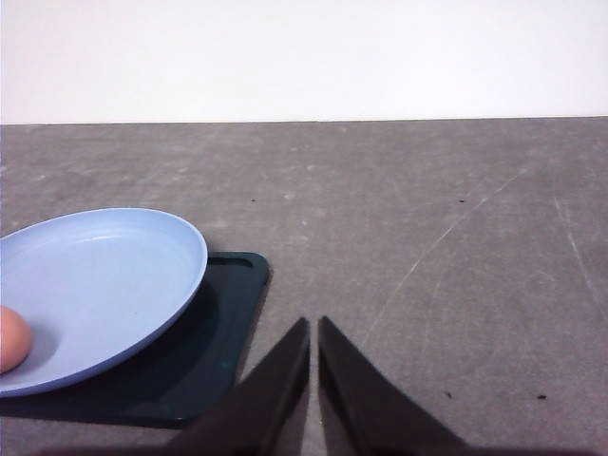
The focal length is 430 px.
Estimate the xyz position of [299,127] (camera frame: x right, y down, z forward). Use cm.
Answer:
(-2.0, -15.7, 67.8)

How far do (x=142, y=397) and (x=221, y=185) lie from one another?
0.968 ft

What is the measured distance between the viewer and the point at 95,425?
245mm

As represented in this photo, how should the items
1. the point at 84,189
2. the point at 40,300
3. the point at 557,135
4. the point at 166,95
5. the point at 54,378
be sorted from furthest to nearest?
the point at 166,95 → the point at 557,135 → the point at 84,189 → the point at 40,300 → the point at 54,378

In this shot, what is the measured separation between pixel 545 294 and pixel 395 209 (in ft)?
0.538

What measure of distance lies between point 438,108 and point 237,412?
26.46 inches

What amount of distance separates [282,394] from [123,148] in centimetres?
62.3

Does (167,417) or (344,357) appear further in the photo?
(167,417)

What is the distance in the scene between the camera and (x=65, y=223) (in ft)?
1.240

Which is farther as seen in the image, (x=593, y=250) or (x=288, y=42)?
(x=288, y=42)

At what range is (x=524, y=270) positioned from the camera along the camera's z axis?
34.9cm

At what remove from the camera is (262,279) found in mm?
337

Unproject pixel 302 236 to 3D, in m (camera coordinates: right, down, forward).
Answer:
(-0.009, 0.009, 0.405)

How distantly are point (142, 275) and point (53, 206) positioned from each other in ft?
0.681

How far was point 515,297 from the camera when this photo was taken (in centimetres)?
32.1

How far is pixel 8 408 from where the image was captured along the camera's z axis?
250 mm

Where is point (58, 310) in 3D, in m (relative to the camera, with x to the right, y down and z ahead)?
(-0.186, 0.061, 0.316)

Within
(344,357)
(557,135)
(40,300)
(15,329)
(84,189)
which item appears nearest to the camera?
(344,357)

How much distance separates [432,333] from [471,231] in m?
0.146

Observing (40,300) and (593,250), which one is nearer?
(40,300)

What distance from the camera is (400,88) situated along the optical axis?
663mm

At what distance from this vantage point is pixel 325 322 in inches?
4.71

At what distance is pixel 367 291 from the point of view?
334mm
